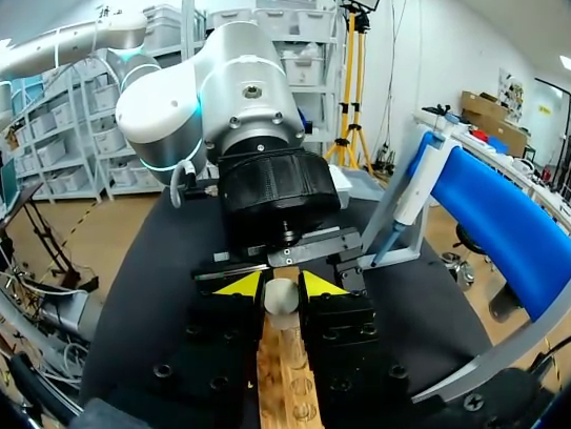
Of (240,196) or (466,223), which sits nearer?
(240,196)

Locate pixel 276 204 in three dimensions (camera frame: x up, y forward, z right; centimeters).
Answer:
(0.4, 9.9, -0.4)

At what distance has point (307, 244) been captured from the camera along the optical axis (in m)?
0.160

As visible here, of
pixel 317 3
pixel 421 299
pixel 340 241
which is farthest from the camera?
pixel 317 3

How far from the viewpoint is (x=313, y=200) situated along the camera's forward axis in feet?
0.339

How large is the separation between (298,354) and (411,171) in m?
0.268

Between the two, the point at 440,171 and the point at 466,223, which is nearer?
the point at 466,223

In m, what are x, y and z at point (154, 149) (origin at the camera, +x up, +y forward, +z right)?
(0.071, 0.214, -0.151)

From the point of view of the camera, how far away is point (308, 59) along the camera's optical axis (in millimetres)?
1294

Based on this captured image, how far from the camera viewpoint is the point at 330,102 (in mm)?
1944

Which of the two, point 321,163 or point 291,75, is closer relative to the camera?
point 321,163

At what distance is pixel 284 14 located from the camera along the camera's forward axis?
1141mm

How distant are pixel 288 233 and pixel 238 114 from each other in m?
0.101

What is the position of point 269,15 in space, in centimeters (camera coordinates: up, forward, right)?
(145.5, 113.9, -11.4)

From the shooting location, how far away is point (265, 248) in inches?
6.35

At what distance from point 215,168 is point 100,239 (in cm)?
125.8

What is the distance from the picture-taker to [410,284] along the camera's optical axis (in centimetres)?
35.9

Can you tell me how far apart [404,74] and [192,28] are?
225.2cm

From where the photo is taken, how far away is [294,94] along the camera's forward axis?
78.09 inches

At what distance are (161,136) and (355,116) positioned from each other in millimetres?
1929

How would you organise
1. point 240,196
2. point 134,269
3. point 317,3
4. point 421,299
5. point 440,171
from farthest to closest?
1. point 317,3
2. point 134,269
3. point 421,299
4. point 440,171
5. point 240,196

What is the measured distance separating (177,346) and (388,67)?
2.726 meters

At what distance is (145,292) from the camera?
0.339m
